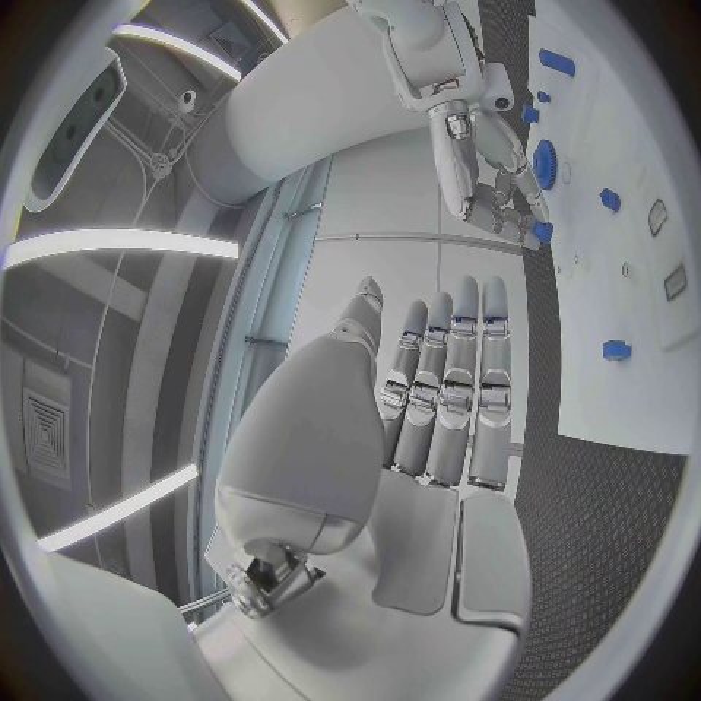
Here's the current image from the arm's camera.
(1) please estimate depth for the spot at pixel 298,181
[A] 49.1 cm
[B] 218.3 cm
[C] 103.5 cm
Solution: B
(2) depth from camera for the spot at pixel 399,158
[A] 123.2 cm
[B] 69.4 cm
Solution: A
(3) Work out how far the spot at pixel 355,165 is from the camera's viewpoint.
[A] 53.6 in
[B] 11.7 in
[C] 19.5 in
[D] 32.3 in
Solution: A
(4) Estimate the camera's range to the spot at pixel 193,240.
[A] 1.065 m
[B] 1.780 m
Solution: A
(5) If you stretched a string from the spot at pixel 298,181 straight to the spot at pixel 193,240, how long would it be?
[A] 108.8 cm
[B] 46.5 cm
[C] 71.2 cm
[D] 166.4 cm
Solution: D
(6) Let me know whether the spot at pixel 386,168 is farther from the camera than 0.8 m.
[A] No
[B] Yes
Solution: B
